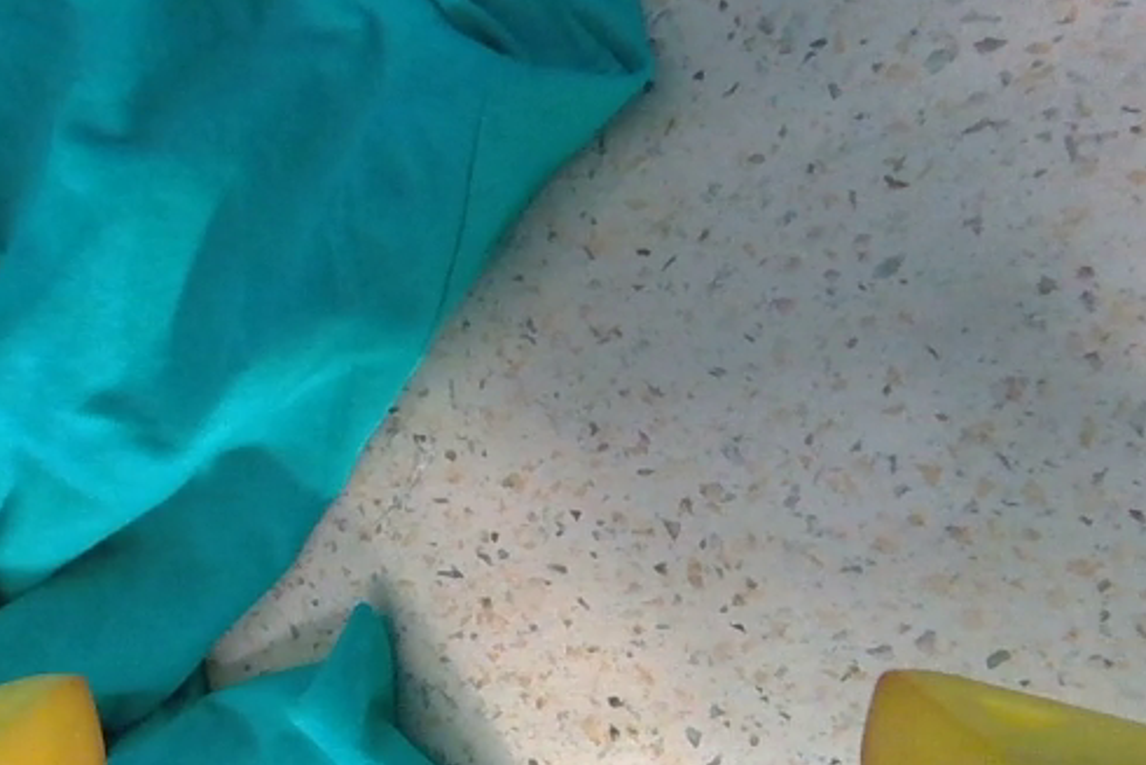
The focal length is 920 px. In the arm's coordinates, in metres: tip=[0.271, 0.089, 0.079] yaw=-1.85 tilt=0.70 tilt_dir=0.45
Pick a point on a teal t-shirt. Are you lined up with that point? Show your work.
Teal t-shirt: pixel (139, 125)
Going straight down, the gripper lands at: (683, 602)
Error right in the picture ≈ -0.088 m
Error up in the picture ≈ 0.085 m
Picture right, in the arm's axes = (cos(yaw), sin(yaw)) = (cos(-1.85), sin(-1.85)) = (-0.276, -0.961)
Picture up, in the arm's axes = (-sin(yaw), cos(yaw)) = (0.961, -0.276)
Move = error right * picture right + error up * picture up = -0.088 * (-0.276, -0.961) + 0.085 * (0.961, -0.276) = (0.106, 0.061) m
Goal = tip + move = (0.271, 0.089) + (0.106, 0.061) = (0.377, 0.150) m
Distance to move = sqrt(0.106^2 + 0.061^2) = 0.122 m
Lined up (within 0.02 m)? 0.122 >= 0.02, so no
